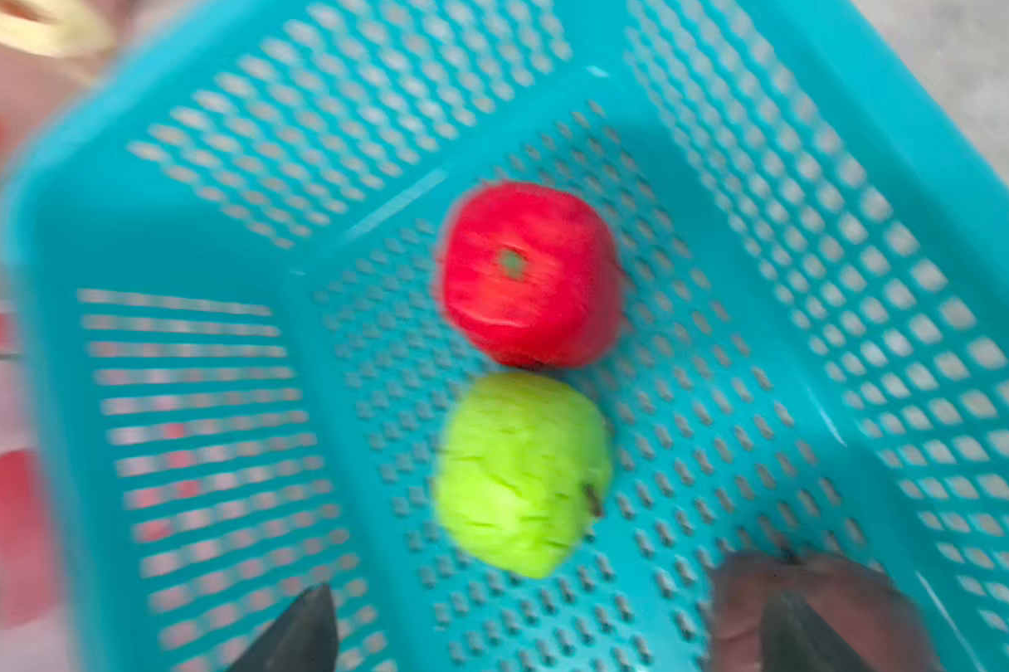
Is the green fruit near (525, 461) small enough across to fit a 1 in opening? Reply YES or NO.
NO
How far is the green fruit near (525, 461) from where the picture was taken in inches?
7.2 in
